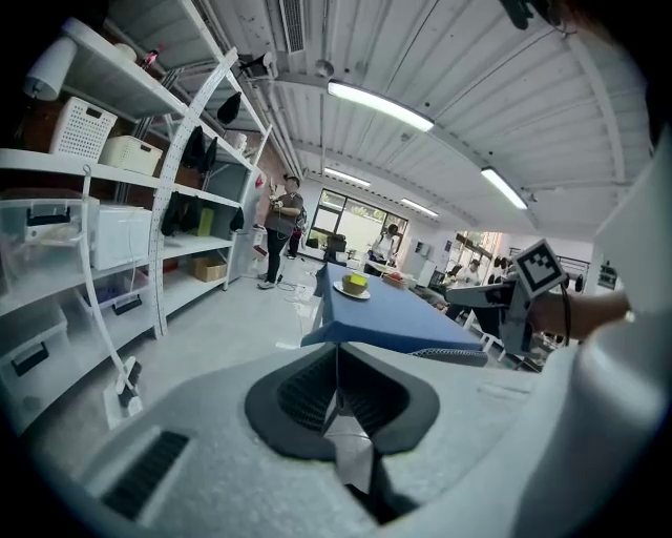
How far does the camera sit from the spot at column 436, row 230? approx. 521.2 cm
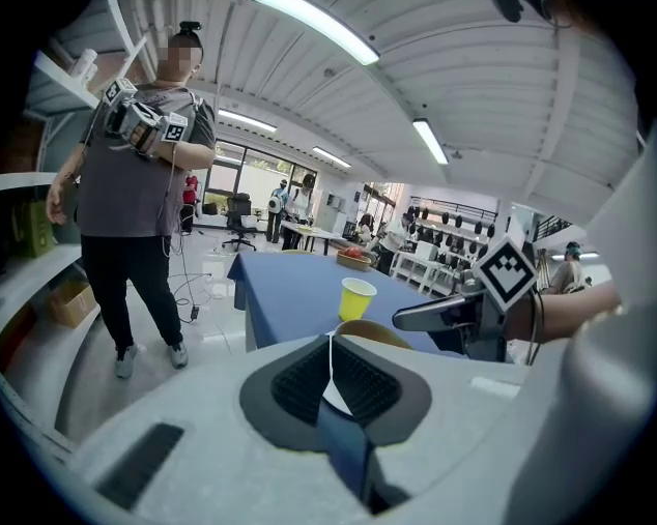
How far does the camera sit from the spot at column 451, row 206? approx. 405.9 cm
